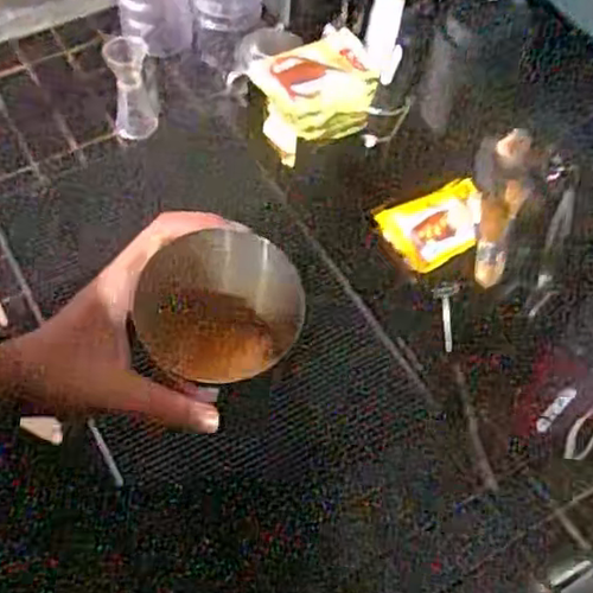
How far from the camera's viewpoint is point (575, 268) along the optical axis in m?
0.678

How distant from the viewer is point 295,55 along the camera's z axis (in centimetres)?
79.1

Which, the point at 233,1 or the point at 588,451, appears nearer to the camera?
the point at 588,451

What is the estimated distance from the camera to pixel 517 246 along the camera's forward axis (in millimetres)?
697

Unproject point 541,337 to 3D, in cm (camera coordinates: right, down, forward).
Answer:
(22.7, 3.8, 69.1)

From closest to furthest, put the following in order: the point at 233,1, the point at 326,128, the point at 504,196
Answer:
the point at 504,196
the point at 326,128
the point at 233,1

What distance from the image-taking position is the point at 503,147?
2.018 ft

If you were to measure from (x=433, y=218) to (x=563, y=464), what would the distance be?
0.257 m

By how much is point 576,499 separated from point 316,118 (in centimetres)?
43.9

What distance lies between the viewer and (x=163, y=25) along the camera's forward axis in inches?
36.93

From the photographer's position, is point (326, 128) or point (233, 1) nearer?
point (326, 128)

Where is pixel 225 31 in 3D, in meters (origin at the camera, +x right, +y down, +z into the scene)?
(-0.085, -0.318, 0.922)

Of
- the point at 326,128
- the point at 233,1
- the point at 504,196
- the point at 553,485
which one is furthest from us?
the point at 233,1

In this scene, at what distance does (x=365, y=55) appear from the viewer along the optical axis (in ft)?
2.606

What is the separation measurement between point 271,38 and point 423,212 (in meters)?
0.366

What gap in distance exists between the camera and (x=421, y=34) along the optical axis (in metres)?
0.706

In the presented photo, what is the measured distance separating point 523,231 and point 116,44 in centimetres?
45.9

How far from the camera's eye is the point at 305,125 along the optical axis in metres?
0.752

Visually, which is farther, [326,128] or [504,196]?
[326,128]

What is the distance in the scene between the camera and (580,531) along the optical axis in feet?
2.163

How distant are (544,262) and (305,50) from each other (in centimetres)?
33.1

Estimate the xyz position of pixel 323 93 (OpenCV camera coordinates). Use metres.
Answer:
(0.027, -0.204, 0.768)

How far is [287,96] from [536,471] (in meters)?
0.434
